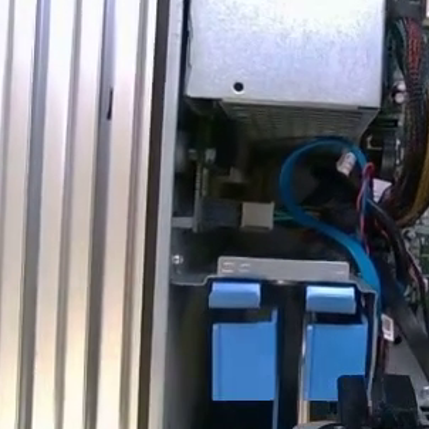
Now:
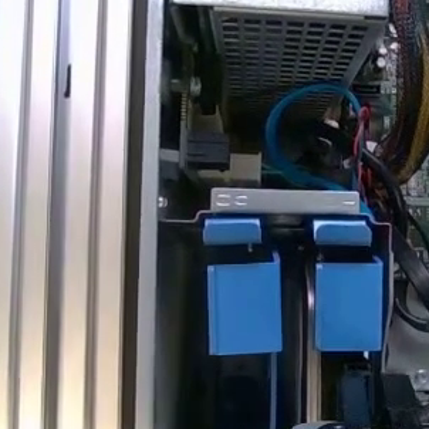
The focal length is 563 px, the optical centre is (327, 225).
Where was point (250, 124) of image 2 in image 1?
[271, 159]
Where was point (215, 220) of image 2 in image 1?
[220, 284]
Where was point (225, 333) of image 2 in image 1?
[225, 382]
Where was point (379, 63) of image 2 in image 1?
[398, 99]
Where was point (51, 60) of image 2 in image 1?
[95, 86]
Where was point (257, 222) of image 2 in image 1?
[257, 288]
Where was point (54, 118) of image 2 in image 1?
[96, 140]
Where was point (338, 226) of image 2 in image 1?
[328, 296]
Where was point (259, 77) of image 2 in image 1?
[273, 132]
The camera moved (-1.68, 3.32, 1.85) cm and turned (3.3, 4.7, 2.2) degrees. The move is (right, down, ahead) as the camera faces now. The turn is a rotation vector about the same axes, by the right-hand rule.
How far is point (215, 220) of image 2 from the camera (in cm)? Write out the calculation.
Same point in image 1: (220, 284)
Lens distortion: small
Without the rotation = (220, 284) rotated by (-3.3, -4.7, -2.2) degrees = (173, 324)
Disparity in y = 324 - 220 = 104 px
Pixels from centre = 324 - 225 = 99 px
Depth = (focal length * move down - pixels from centre * move ahead) / disparity = (563 * 3.32 - 99 * 1.85) / 104 = (1869.16 - 183.15) / 104 = 1686.01 / 104 = 16.2 cm
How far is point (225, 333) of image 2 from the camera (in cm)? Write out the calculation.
Same point in image 1: (225, 382)
Lens distortion: small
Without the rotation = (225, 382) rotated by (-3.3, -4.7, -2.2) degrees = (181, 426)
Disparity in y = 426 - 333 = 93 px
Pixels from centre = 426 - 225 = 201 px
Depth = (focal length * move down - pixels from centre * move ahead) / disparity = (563 * 3.32 - 201 * 1.85) / 93 = (1869.16 - 371.85) / 93 = 1497.31 / 93 = 16.1 cm
